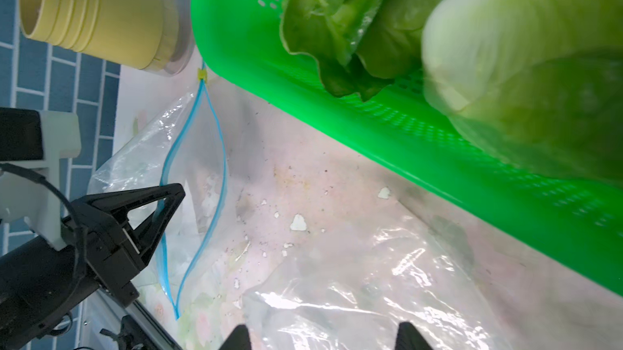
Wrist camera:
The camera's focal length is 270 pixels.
the bagged cabbage at (x=561, y=43) depth estimate = 9.5 cm
the bagged cabbage at (x=561, y=43) lateral offset from the fingertips = Right: 8.4 cm
required vertical gripper shift to the bagged cabbage at (x=561, y=43), wrist frame = Up: 8.5 cm
